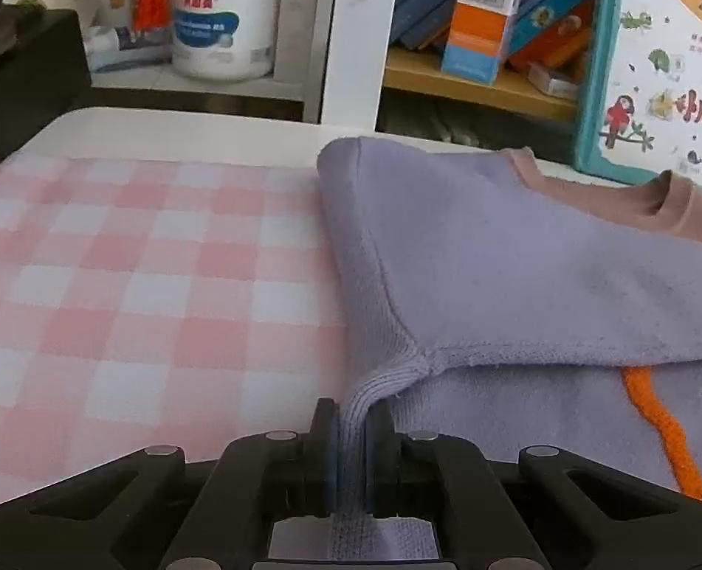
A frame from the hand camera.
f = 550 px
<question>Camera-to-point (652, 498) range? In centimeters, please. Answer in a sentence.</question>
<answer>I'd estimate 7.2 cm.</answer>
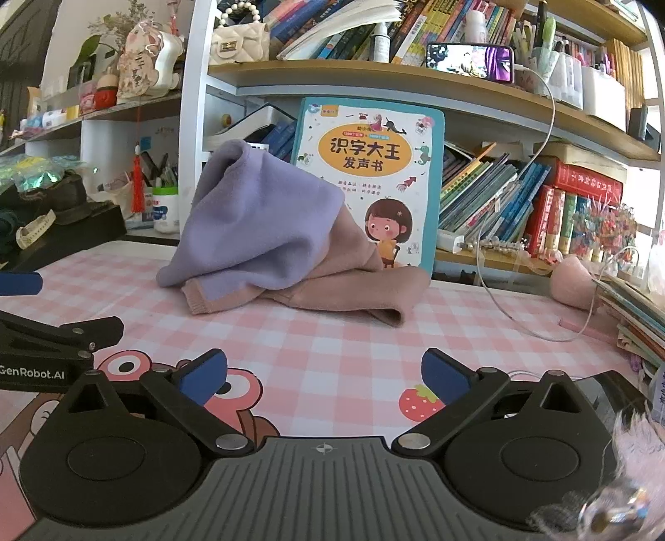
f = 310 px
<question>Camera-to-point (154, 391) range? In centimeters, please. Answer in a sentence.</question>
<answer>I'd estimate 7.0 cm.</answer>
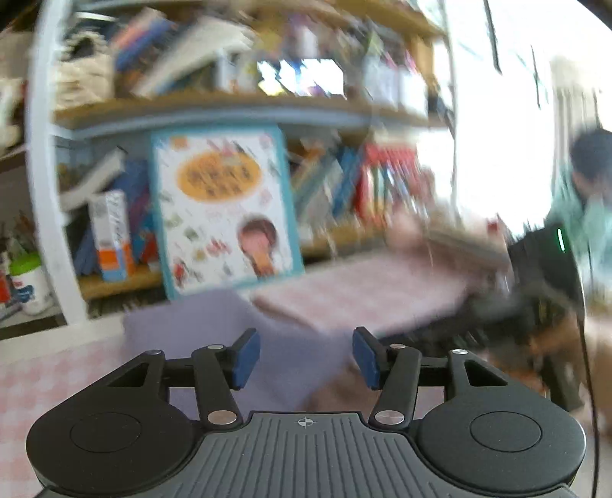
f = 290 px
<question>Camera-to-point (345, 193) range? In centimeters, please. Answer in a sentence.</question>
<answer>I'd estimate 65.0 cm.</answer>
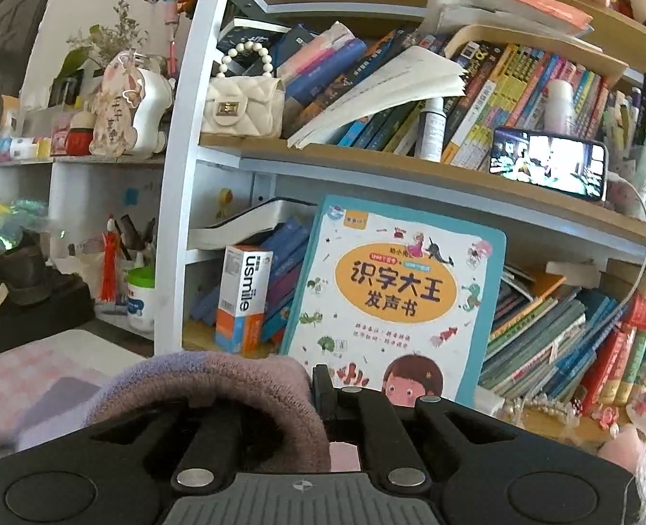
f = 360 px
<question>Camera-to-point (44, 413) range? In centimeters, please. Answer in a sentence.</question>
<answer>I'd estimate 28.7 cm.</answer>
